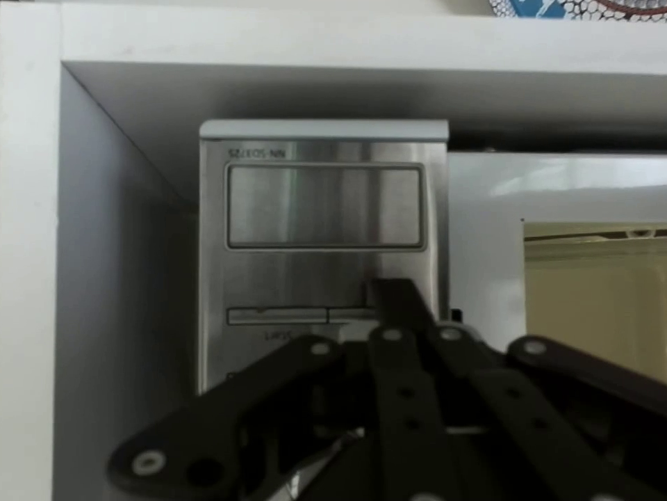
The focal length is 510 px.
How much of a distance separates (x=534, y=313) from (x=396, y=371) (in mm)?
480

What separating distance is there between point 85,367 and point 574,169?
21.3 cm

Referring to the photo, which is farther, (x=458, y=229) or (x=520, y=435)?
(x=458, y=229)

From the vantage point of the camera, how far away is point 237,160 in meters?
0.17

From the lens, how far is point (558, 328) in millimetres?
545

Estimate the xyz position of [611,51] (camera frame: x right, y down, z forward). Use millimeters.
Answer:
(95, -69, 184)

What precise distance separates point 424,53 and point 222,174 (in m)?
0.08

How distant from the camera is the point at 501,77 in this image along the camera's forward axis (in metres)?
0.18

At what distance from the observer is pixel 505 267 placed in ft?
0.72

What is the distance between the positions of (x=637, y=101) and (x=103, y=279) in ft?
0.74

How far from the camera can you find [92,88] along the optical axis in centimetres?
17.6

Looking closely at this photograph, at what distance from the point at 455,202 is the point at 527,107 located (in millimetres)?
47

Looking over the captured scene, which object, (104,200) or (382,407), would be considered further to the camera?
(104,200)

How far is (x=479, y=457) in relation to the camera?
91 mm

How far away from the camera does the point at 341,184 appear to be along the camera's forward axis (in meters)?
0.17

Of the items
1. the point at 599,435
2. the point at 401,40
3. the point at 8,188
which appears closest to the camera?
the point at 599,435

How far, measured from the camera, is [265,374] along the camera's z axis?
0.11m

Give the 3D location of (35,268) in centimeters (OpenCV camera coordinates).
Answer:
(-9.2, 0.5, 15.1)

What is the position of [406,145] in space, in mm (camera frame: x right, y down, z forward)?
(25, -37, 180)

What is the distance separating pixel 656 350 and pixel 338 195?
0.49 metres

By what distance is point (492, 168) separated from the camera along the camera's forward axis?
221mm

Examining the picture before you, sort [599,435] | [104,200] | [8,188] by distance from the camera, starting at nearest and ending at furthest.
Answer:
[599,435] < [8,188] < [104,200]

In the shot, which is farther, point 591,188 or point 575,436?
point 591,188
